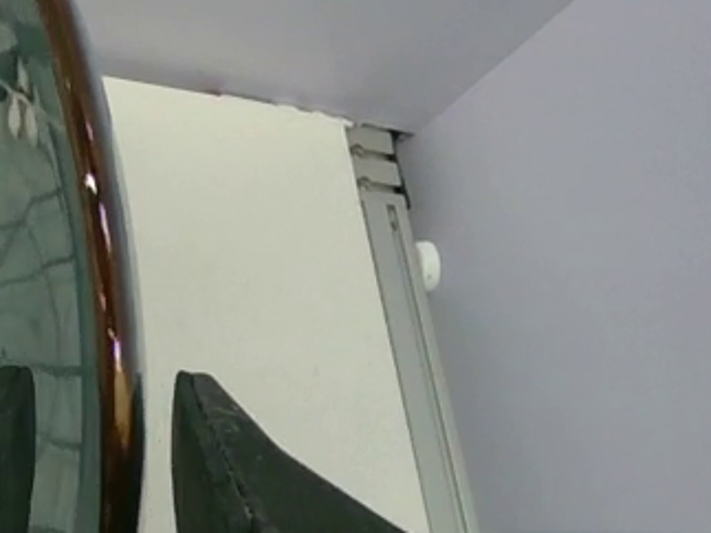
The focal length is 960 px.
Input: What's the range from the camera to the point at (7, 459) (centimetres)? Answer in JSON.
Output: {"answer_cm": 11.7}
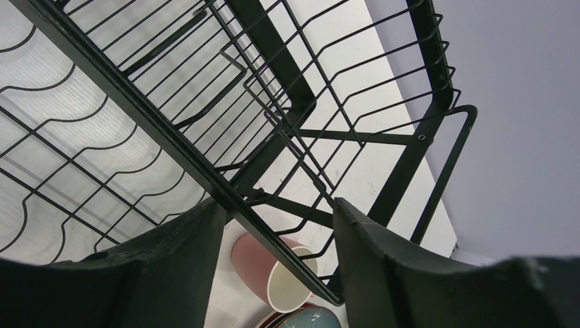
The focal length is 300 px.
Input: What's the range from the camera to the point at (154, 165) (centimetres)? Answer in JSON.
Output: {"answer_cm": 33.8}
